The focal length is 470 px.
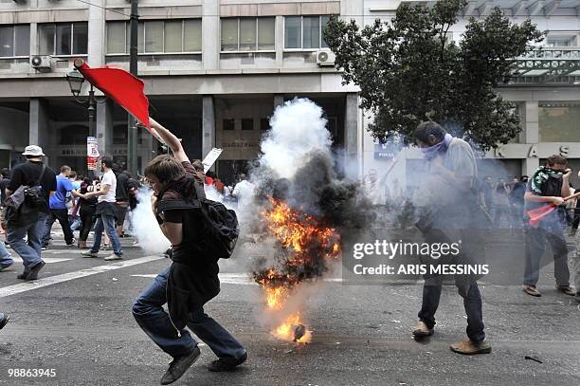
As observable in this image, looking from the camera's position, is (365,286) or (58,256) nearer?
(365,286)

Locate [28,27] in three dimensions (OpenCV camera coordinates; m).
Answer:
(-13.40, -8.51, 23.91)

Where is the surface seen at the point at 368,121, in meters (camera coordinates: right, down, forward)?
(3.60, -3.27, 21.45)

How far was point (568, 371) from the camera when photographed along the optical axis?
369 centimetres

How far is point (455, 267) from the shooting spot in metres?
4.12

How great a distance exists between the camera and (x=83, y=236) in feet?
35.0

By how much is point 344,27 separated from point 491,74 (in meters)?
4.23

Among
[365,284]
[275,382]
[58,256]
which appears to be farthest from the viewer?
[58,256]

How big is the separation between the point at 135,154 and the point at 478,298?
1212cm

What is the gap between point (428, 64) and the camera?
11.9 metres

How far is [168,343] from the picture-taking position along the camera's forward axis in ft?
11.0

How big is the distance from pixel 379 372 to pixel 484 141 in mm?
10973

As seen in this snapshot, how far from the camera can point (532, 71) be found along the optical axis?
21.6 metres

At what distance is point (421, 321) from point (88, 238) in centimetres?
1123

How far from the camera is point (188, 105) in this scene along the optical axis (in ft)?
82.8

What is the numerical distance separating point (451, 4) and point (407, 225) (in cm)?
967

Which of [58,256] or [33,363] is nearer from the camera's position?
[33,363]

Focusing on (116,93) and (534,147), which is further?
(534,147)

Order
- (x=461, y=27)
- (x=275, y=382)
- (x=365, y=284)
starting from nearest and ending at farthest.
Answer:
1. (x=275, y=382)
2. (x=365, y=284)
3. (x=461, y=27)

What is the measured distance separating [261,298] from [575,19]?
967 inches

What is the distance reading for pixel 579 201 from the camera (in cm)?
1231

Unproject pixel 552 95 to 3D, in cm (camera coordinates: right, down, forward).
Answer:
(1280, -475, 2269)

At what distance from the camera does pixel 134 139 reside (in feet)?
46.1
